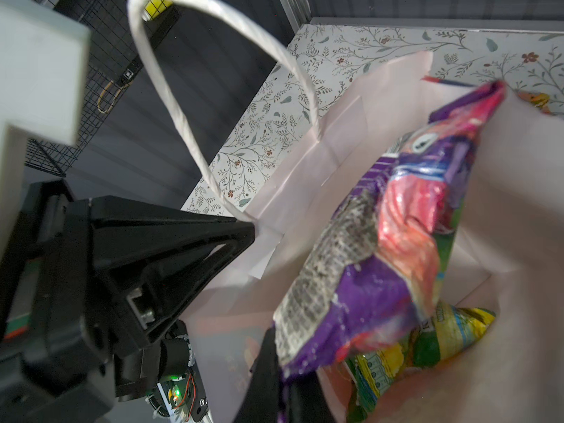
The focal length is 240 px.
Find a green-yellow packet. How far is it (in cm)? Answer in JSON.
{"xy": [435, 340], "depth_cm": 21.0}
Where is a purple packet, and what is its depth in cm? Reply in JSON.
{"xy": [362, 279], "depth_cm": 6.5}
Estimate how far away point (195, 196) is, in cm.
60.7
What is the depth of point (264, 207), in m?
0.153
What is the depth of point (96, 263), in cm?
9.0
